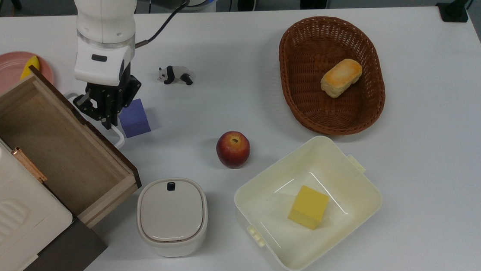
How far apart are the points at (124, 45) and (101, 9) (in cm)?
7.1
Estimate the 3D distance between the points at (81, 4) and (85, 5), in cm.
0.9
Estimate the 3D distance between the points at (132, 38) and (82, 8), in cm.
8.8
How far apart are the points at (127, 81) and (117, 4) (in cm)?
16.1
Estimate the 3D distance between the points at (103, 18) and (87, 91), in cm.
17.1
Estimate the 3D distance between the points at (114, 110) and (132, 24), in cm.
20.9
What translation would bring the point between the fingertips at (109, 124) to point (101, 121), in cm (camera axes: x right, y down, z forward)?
-0.9, -0.3, -2.5
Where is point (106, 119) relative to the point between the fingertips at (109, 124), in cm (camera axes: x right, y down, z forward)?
0.2, -0.6, -3.0
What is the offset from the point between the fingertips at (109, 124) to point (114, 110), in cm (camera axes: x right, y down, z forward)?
1.7, -2.4, -3.2
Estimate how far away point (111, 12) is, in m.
0.526
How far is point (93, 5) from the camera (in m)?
0.516
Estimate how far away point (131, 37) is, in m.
0.586
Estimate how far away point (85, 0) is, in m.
0.515
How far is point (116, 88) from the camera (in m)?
0.652
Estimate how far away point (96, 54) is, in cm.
58.2
